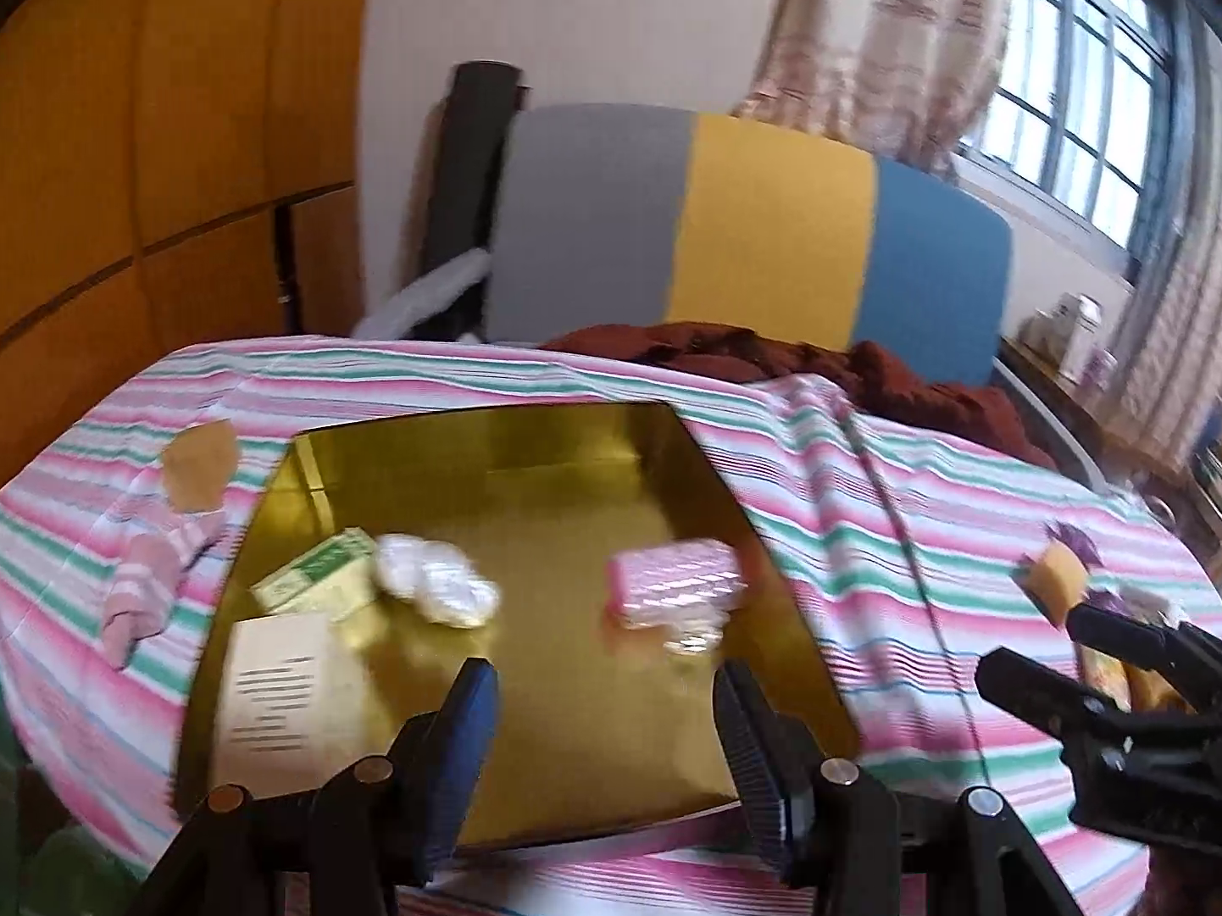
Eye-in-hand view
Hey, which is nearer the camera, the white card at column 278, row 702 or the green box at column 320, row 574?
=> white card
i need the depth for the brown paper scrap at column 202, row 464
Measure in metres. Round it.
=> 0.31
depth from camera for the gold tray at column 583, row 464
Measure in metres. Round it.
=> 0.38
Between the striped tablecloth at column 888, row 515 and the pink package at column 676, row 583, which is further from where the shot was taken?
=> striped tablecloth
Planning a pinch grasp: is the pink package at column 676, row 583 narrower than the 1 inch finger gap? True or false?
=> false
